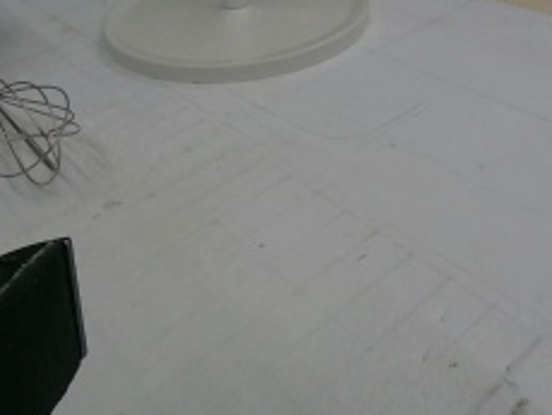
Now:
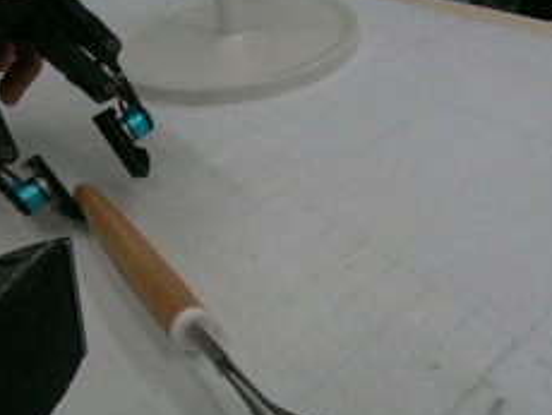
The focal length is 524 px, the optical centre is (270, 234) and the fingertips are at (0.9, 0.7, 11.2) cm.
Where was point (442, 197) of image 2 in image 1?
[458, 185]
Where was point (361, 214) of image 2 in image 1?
[373, 201]
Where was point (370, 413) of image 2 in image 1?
[386, 414]
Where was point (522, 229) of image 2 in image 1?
[541, 220]
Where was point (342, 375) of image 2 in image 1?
[356, 372]
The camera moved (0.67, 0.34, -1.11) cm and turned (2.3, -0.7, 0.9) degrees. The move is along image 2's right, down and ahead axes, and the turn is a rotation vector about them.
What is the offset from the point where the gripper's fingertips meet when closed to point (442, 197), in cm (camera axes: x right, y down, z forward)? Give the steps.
Match in image 1: (458, 185)
Lens distortion: small
Corrected for the turn = (458, 185) rotated by (-2.3, 0.7, -0.9) degrees = (464, 203)
Disparity in x = 464 - 442 = 22 px
Pixels from centre = 464 - 270 = 194 px
Depth = (focal length * move right - pixels from centre * move ahead) / disparity = (524 * 0.67 - 194 * (-1.11)) / 22 = (351.08 - (-215.34)) / 22 = 566.42 / 22 = 25.7 cm
Right of the camera = (x - centre x) * depth / focal length = (442 - 270) * 25.7 / 524 = 8.4 cm
Down from the camera = (y - centre y) * depth / focal length = (197 - 234) * 25.7 / 524 = -1.8 cm
From the fingertips = (right, down, depth) - fingertips = (8.4, -1.8, 25.7) - (0.9, 0.7, 11.2) = (7.5, -2.5, 14.5) cm
Between the fingers? no
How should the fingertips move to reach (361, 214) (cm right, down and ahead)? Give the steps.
Match in image 1: (373, 201)
Lens distortion: small
Corrected for the turn = (373, 201) rotated by (-2.3, 0.7, -0.9) degrees = (379, 220)
Disparity in x = 379 - 361 = 18 px
Pixels from centre = 379 - 270 = 109 px
Depth = (focal length * move right - pixels from centre * move ahead) / disparity = (524 * 0.67 - 109 * (-1.11)) / 18 = (351.08 - (-120.99)) / 18 = 472.07 / 18 = 26.2 cm
Right of the camera = (x - centre x) * depth / focal length = (361 - 270) * 26.2 / 524 = 4.5 cm
Down from the camera = (y - centre y) * depth / focal length = (214 - 234) * 26.2 / 524 = -1.0 cm
From the fingertips = (right, down, depth) - fingertips = (4.5, -1.0, 26.2) - (0.9, 0.7, 11.2) = (3.6, -1.7, 15.0) cm
Between the fingers? no
